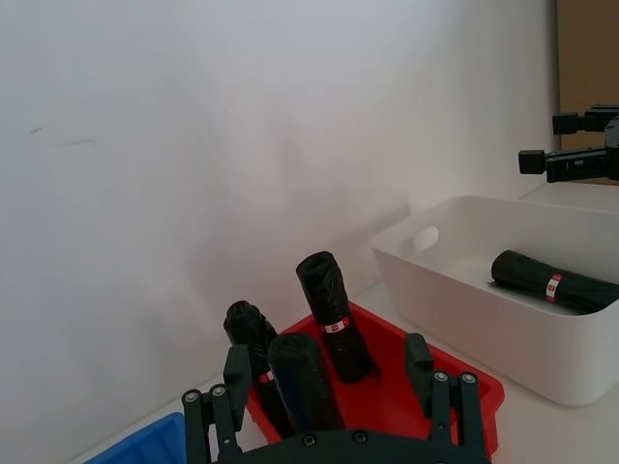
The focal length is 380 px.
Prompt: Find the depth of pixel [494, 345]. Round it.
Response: 15 in

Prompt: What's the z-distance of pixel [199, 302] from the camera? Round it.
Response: 20 in

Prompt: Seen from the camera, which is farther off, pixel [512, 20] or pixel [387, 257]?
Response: pixel [512, 20]

